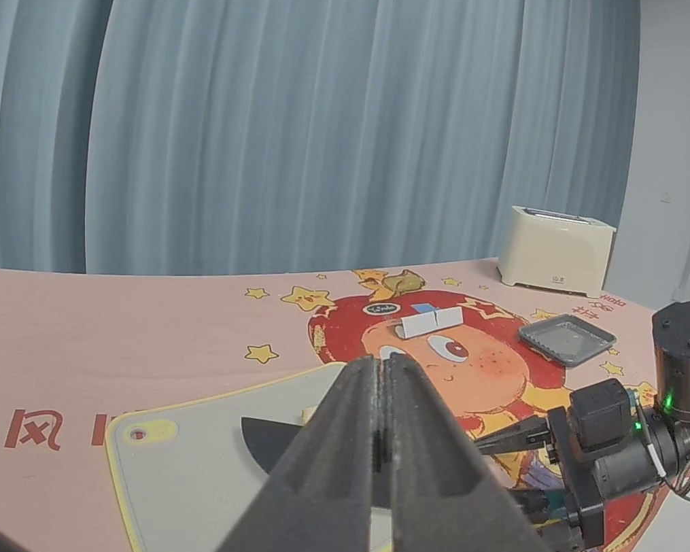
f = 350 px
Identify whichever of the surface at (291, 203) and the surface at (225, 429) lies farther from the camera. surface at (291, 203)
Is it more than 2000mm from the camera to the surface at (302, 226)? no
Is the distance from the camera to the surface at (423, 198) greater than the distance to the surface at (614, 176)? no
What is the true 3D distance from the surface at (225, 429) to the surface at (143, 190), in millimetres? Just the number. 799
the surface at (476, 294) vs the surface at (143, 190), which is further away surface at (143, 190)
What's the 3D distance the surface at (302, 226) to the surface at (291, 203), in millimetres? Just the number. 87
Find the distance between the surface at (476, 294) and the surface at (614, 176). (Unit: millimetres) Just the number. 2281
